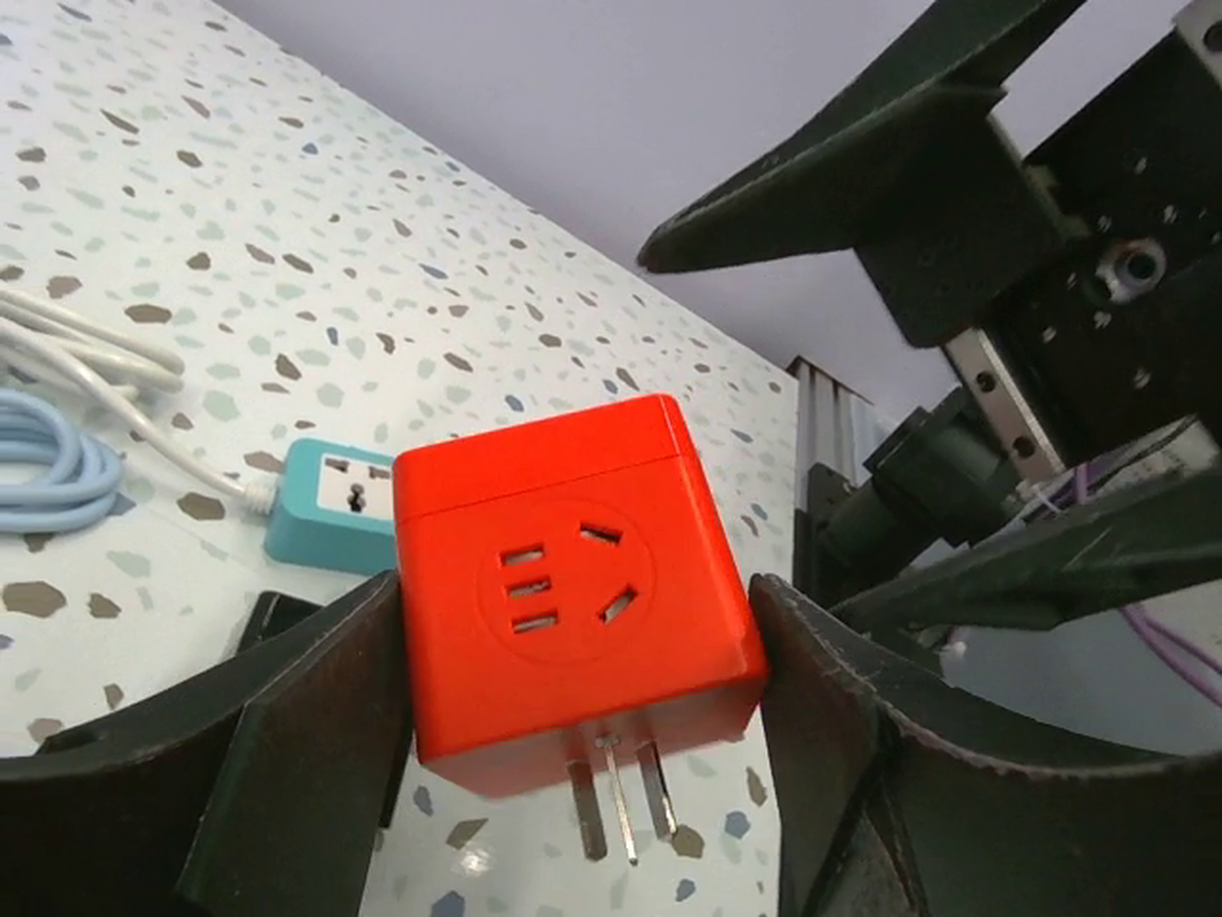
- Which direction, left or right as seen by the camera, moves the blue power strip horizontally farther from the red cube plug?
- Left
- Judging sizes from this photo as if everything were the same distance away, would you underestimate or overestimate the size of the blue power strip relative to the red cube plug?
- Underestimate
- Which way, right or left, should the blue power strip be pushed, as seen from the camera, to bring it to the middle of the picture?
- Right
